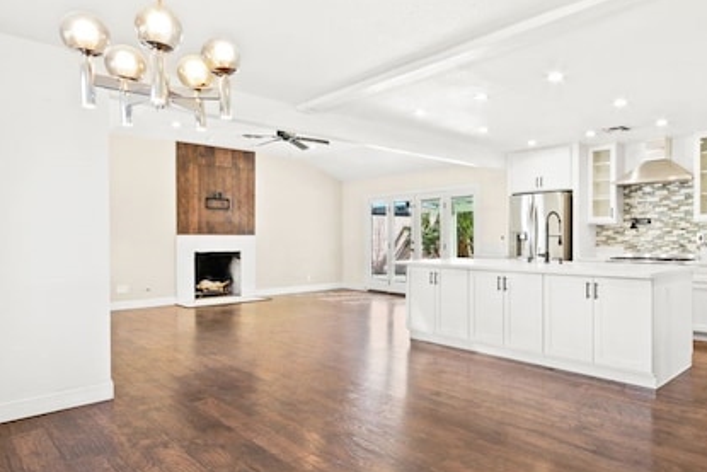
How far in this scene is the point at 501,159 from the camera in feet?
24.8

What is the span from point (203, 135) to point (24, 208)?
5090 mm

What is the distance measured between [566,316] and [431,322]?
1.63m

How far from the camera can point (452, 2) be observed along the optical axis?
2756mm

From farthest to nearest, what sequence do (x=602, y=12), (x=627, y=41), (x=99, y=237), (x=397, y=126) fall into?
(x=397, y=126), (x=99, y=237), (x=627, y=41), (x=602, y=12)

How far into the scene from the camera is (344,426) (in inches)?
120

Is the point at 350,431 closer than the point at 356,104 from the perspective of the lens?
Yes

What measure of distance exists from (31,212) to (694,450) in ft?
14.5

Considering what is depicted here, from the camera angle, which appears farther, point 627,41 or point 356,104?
point 356,104

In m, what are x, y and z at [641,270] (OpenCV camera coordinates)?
(2.45, 0.29, 3.82)

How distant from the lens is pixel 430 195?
384 inches

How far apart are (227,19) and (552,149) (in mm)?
5274

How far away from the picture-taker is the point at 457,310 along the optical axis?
5.02 m

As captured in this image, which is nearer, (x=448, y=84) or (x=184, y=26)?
(x=184, y=26)

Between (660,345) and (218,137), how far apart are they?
717 centimetres

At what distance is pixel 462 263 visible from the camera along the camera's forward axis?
16.8 ft

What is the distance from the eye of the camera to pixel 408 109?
17.1ft

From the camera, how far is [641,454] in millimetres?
2476

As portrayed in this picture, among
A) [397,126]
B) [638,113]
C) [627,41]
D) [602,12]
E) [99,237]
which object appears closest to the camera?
[602,12]

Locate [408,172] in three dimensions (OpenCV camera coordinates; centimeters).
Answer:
(121, -133, 1015)

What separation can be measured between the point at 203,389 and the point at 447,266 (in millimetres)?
2651

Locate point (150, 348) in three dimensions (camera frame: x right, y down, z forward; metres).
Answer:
(-2.16, 1.23, 5.47)

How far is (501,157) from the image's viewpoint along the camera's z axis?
24.8 ft
